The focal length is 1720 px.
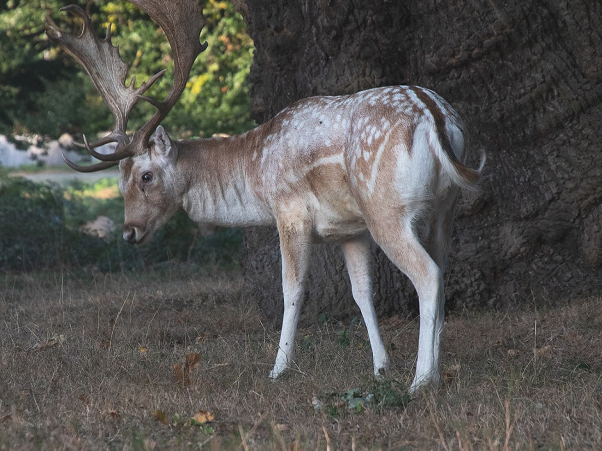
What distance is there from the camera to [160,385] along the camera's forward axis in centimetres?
969

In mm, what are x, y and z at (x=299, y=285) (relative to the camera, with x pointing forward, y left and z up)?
(10719, 12, -378)

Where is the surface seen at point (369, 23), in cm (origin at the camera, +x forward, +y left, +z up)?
(1298, -51, 153)

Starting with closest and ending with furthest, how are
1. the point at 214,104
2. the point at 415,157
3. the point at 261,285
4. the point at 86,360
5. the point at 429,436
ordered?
the point at 429,436 < the point at 415,157 < the point at 86,360 < the point at 261,285 < the point at 214,104

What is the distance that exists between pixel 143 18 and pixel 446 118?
2087cm

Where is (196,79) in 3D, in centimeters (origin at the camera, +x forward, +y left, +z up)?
(2873, 175, 245)

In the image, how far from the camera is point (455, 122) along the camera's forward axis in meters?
9.67

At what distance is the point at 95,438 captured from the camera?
7.61 meters

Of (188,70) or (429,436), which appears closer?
(429,436)

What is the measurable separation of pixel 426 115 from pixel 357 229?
54.1 inches

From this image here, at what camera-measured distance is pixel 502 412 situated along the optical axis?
8.22 meters

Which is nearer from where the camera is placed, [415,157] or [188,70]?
[415,157]

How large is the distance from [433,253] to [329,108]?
1.11 m

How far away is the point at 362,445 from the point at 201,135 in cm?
1995

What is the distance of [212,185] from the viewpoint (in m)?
11.6

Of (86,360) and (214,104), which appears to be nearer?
(86,360)

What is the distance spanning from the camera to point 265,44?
14.1 meters

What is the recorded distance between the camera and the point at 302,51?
1374 cm

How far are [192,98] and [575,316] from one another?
16.7 m

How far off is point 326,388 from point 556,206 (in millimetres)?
4053

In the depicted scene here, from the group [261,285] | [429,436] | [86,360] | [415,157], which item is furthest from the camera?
[261,285]

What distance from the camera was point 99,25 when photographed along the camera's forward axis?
99.1 feet

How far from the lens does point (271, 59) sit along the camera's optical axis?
14118 mm
